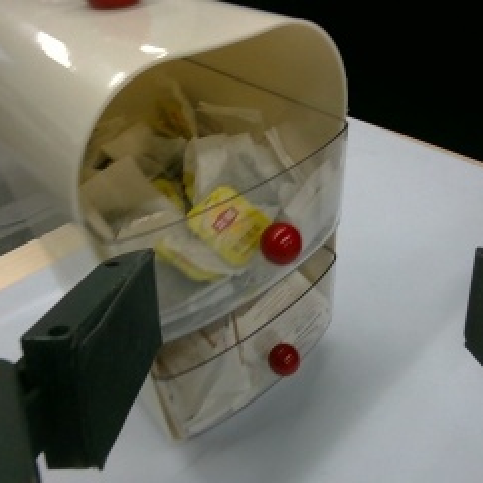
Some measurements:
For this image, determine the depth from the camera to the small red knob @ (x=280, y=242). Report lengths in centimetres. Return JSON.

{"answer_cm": 17.3}

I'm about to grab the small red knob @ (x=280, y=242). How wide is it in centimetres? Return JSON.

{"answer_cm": 1.6}

